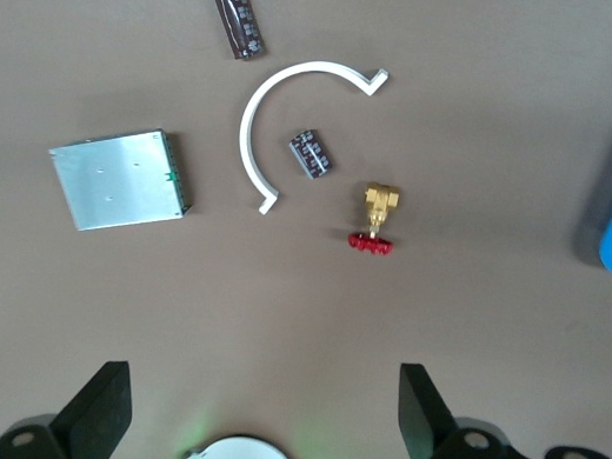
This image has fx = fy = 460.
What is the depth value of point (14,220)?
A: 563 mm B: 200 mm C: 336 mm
A
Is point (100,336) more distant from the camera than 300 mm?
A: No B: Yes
B
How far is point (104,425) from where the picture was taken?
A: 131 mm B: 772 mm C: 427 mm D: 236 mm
A
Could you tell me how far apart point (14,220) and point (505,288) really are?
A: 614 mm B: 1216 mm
A
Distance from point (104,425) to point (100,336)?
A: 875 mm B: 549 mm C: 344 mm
B
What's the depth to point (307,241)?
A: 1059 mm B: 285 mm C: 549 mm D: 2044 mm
C
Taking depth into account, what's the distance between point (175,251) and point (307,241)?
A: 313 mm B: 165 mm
B
